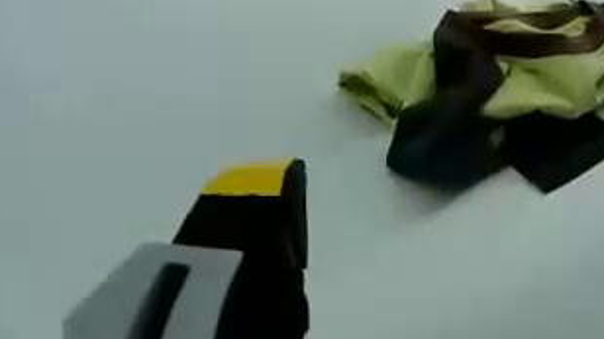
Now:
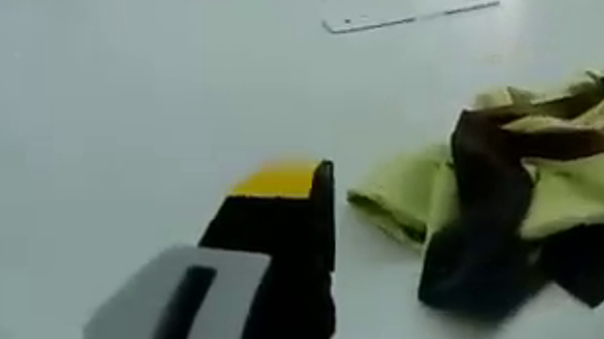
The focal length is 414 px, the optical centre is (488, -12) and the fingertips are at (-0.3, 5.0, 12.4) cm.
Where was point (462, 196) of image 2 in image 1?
[438, 79]
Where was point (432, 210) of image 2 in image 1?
[411, 89]
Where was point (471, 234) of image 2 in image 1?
[439, 109]
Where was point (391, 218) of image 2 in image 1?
[375, 96]
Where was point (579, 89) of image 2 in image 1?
[557, 7]
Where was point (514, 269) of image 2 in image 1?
[476, 146]
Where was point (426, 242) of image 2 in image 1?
[399, 115]
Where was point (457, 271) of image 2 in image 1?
[423, 140]
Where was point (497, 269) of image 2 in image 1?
[459, 143]
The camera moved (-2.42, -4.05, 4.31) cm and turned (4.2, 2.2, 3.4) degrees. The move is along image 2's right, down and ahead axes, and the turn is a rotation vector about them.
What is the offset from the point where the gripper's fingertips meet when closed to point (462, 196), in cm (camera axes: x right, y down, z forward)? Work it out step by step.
In image 1: (438, 79)
Lens distortion: too large to triangulate
Depth ≈ 22.6 cm
Right of the camera ≈ -1.6 cm
Down from the camera ≈ 12.5 cm
From the fingertips = (right, down, depth) - fingertips = (-1.6, 12.5, 22.6) - (-0.3, 5.0, 12.4) = (-1.3, 7.5, 10.2) cm
Between the fingers? no
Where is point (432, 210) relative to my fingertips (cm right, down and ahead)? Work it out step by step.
In image 1: (411, 89)
Lens distortion: too large to triangulate
Depth ≈ 21.8 cm
Right of the camera ≈ -3.3 cm
Down from the camera ≈ 13.1 cm
From the fingertips = (right, down, depth) - fingertips = (-3.3, 13.1, 21.8) - (-0.3, 5.0, 12.4) = (-3.0, 8.1, 9.4) cm
Between the fingers? no
